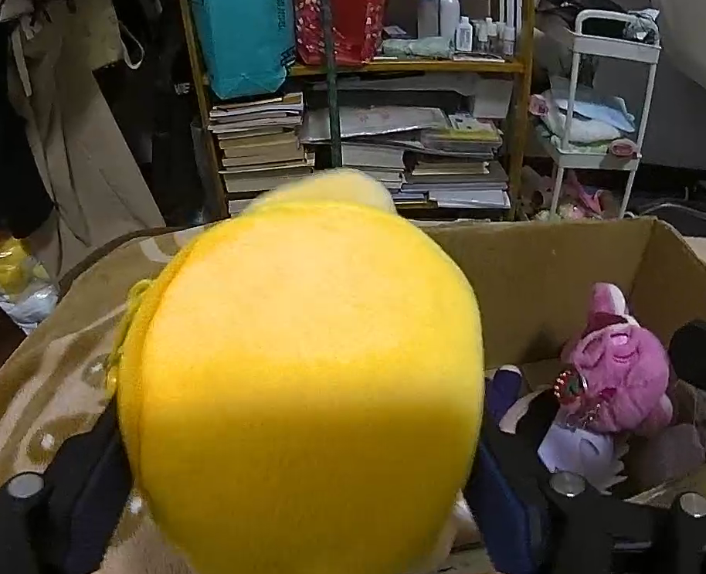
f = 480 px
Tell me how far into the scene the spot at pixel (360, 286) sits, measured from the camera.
9.1 cm
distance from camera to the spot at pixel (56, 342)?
34.3 cm
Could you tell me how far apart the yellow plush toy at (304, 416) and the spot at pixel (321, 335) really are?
1.5 cm
